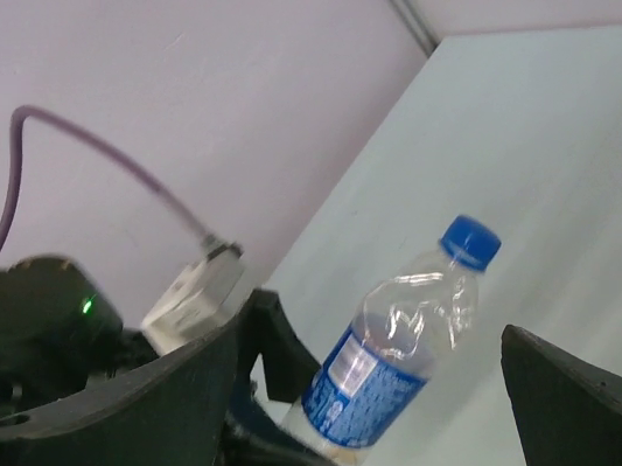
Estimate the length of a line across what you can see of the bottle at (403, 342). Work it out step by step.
True size ≈ 5.8 cm
Edges: (359, 307), (433, 366)
Apparent size = sqrt((433 - 359)^2 + (366 - 307)^2) = 95 px
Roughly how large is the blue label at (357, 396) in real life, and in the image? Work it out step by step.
True size ≈ 5.9 cm
Edges: (320, 370), (392, 421)
Apparent size = sqrt((392 - 320)^2 + (421 - 370)^2) = 88 px
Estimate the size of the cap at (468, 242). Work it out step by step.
True size ≈ 2.8 cm
Edges: (448, 228), (491, 257)
Apparent size = sqrt((491 - 448)^2 + (257 - 228)^2) = 52 px
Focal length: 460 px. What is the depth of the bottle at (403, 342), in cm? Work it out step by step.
Depth = focal length * true size / apparent size = 460 * 5.8 / 95 = 28.1 cm
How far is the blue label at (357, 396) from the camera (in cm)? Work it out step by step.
Depth = focal length * true size / apparent size = 460 * 5.9 / 88 = 30.8 cm
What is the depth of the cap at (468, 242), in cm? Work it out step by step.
Depth = focal length * true size / apparent size = 460 * 2.8 / 52 = 24.8 cm
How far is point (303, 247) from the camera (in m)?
0.811
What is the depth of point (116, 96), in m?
0.654
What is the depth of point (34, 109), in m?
0.609
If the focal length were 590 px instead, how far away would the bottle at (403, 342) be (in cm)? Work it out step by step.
Depth = focal length * true size / apparent size = 590 * 5.8 / 95 = 36.0 cm
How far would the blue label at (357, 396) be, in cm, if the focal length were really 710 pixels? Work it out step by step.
Depth = focal length * true size / apparent size = 710 * 5.9 / 88 = 47.6 cm
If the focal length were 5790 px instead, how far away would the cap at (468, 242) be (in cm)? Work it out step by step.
Depth = focal length * true size / apparent size = 5790 * 2.8 / 52 = 311.8 cm
